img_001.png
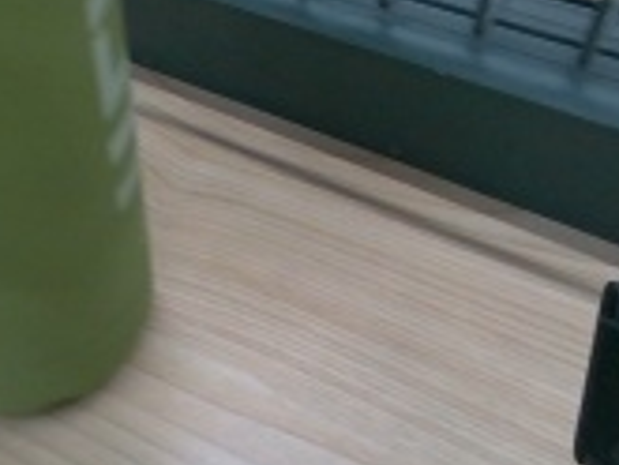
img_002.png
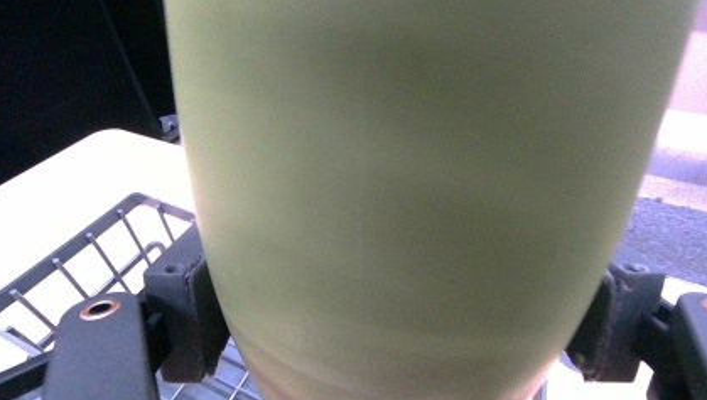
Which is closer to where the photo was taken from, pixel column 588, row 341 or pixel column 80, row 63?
pixel column 588, row 341

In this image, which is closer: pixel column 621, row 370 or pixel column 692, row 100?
pixel column 621, row 370

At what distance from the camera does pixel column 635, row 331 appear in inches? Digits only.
2.7

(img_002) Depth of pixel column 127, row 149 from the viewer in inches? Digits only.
17.2

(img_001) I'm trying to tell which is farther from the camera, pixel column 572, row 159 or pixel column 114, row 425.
pixel column 572, row 159

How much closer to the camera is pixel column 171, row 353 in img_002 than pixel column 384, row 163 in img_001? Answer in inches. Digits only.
7.3

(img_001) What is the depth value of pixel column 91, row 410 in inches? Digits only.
7.6

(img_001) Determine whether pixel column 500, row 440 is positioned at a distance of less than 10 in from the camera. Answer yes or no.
yes

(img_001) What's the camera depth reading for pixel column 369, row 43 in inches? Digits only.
9.4

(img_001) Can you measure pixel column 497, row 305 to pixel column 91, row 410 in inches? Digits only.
4.3

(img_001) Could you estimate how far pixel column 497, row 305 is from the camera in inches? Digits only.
8.9

